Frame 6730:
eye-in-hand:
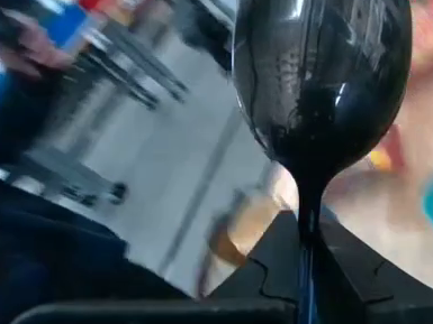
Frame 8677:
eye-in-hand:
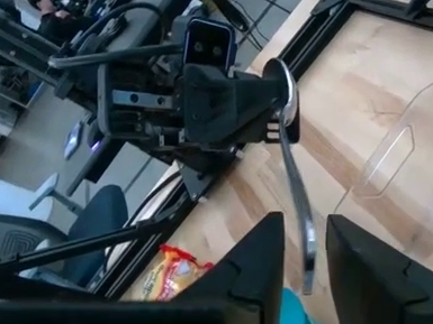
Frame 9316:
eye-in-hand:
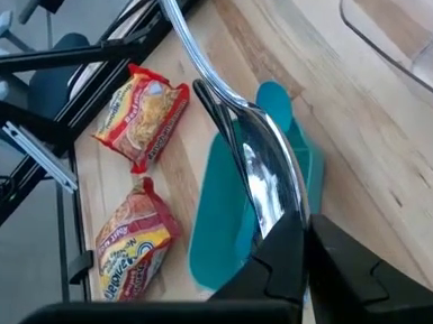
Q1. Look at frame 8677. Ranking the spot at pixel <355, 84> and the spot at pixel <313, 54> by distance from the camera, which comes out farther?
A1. The spot at pixel <313, 54>.

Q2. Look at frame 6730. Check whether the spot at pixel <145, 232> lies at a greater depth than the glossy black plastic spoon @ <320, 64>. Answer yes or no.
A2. Yes.

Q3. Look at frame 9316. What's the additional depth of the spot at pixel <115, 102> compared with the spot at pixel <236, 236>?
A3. About 0.16 m.

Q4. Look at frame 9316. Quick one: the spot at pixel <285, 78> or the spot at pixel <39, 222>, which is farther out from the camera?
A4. The spot at pixel <39, 222>.

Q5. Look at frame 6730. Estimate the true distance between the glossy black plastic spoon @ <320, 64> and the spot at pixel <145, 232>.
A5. About 2.48 m.

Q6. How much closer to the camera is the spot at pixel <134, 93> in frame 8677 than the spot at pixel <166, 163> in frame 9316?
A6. 0.23 m.

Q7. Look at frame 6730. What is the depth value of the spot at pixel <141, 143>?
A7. About 3.53 m.

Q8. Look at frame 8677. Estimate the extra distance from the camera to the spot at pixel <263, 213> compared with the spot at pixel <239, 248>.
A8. About 0.45 m.

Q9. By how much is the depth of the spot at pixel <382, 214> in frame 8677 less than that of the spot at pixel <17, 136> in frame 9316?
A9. 0.28 m.

